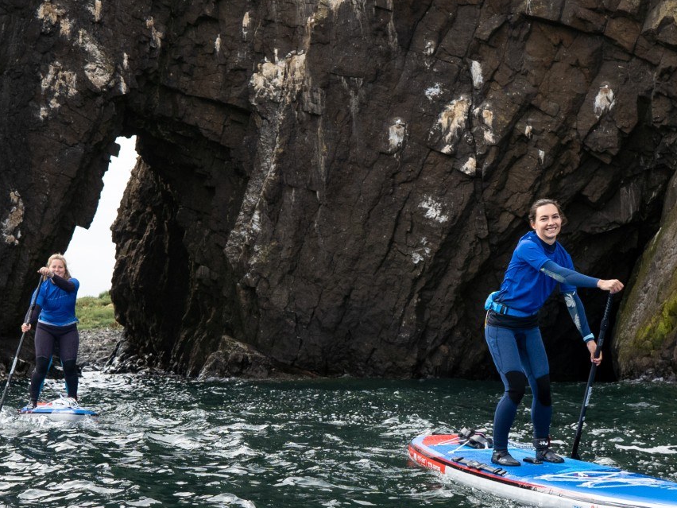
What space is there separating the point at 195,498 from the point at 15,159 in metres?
20.7

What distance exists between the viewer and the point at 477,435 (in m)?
12.0

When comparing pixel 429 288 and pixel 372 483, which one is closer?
pixel 372 483

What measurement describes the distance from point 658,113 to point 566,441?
1549 cm

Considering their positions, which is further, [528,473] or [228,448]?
[228,448]

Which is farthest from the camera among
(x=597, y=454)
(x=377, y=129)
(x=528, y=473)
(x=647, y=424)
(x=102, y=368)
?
(x=102, y=368)

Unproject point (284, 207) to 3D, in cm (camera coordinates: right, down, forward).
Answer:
(-156, -133, 2855)

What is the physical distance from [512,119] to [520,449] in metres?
17.0

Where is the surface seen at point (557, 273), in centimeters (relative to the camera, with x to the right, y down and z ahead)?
(219, 20, 1021)

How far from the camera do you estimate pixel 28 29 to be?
27.7m

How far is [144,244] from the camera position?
39679mm

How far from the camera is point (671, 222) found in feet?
87.6

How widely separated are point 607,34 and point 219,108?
36.2 feet

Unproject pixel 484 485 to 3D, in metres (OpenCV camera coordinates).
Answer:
(1.51, 2.41, 10.53)

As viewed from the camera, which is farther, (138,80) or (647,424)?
(138,80)

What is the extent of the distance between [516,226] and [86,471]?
19.1 metres

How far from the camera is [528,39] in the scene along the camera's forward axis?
1083 inches

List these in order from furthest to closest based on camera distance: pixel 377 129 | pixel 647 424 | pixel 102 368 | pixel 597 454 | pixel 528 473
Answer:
pixel 102 368
pixel 377 129
pixel 647 424
pixel 597 454
pixel 528 473

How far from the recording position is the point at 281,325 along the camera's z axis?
29077 mm

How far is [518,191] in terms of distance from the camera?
27786 mm

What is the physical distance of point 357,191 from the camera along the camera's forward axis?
2818 centimetres

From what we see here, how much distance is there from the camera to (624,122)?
27.2 m

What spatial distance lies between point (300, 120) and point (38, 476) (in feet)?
61.6
